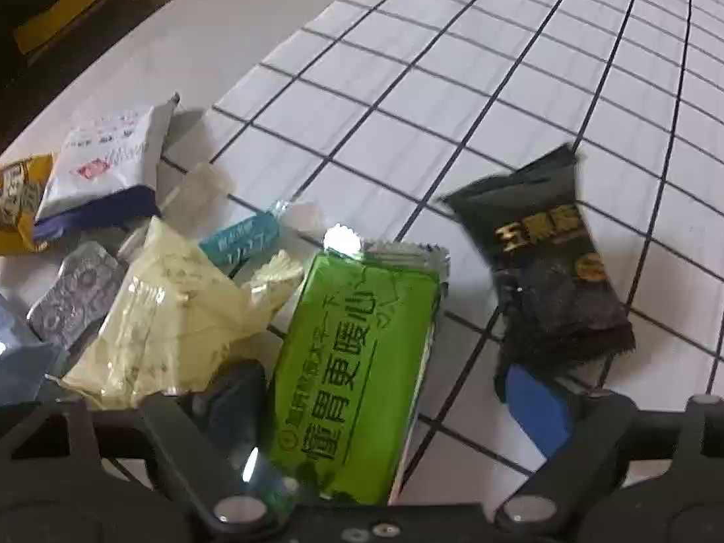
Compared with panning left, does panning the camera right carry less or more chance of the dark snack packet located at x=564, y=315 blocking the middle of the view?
more
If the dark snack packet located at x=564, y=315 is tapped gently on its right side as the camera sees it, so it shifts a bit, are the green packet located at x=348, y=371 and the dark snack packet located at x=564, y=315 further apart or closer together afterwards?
closer together
